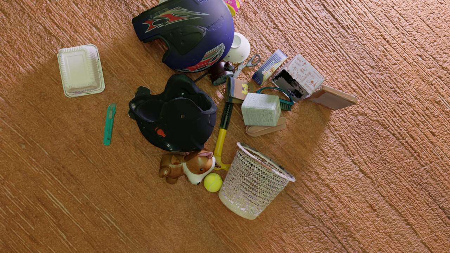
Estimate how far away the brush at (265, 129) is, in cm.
114.9
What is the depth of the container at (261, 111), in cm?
109.9
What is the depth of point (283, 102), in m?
1.133
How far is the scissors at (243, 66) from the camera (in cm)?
118.3
